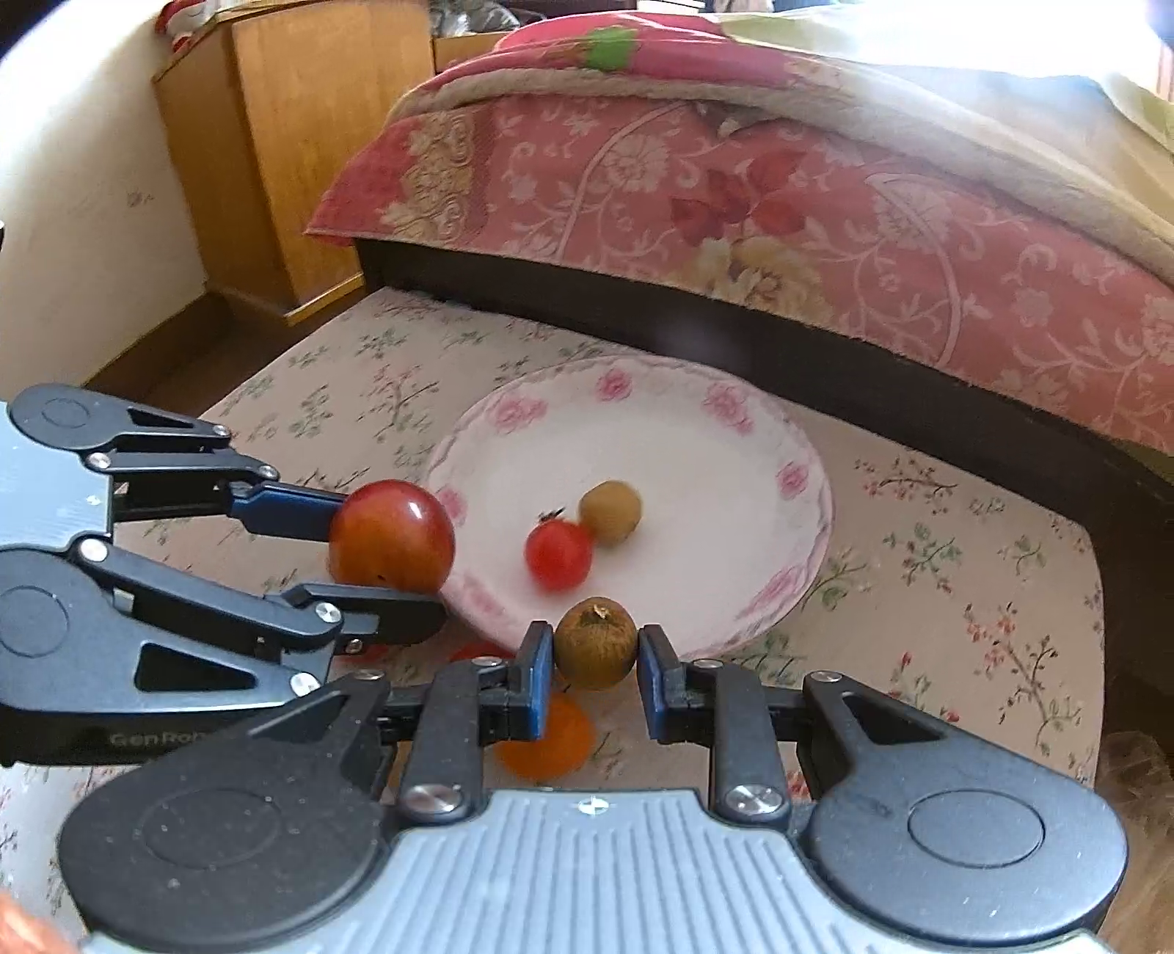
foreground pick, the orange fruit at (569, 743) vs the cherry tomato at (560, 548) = The orange fruit.
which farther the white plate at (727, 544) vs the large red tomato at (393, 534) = The white plate.
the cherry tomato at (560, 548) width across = 0.028 meters.
